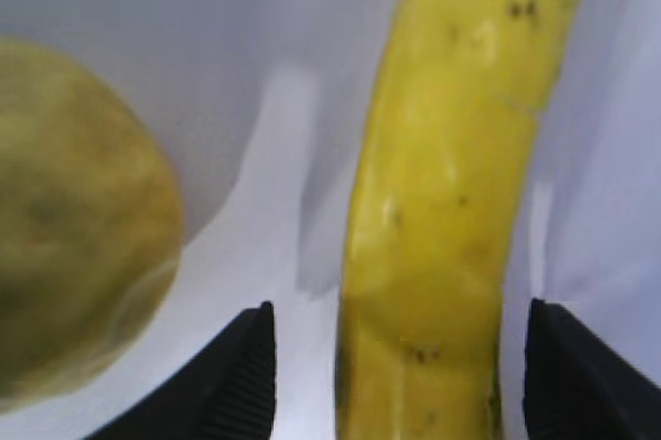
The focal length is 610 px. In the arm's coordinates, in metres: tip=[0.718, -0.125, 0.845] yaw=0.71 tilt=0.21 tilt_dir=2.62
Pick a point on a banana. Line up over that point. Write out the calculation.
Banana: pixel (472, 56)
Where the gripper would land: (396, 346)
Error right in the image ≈ 0.014 m
Error up in the image ≈ 0.056 m
Image right, in the arm's axes = (cos(yaw), sin(yaw)) = (cos(0.71), sin(0.71)) = (0.758, 0.652)
Image up, in the arm's axes = (-sin(yaw), cos(yaw)) = (-0.652, 0.758)
Move = error right · image right + error up · image up = 0.014 · (0.758, 0.652) + 0.056 · (-0.652, 0.758) = (-0.026, 0.052) m
Goal = tip + move = (0.718, -0.125) + (-0.026, 0.052) = (0.692, -0.073) m
Distance to move = √((-0.026)² + 0.052²) = 0.058 m
Lined up before moving (within 0.02 m)? 0.058 ≥ 0.02, so no
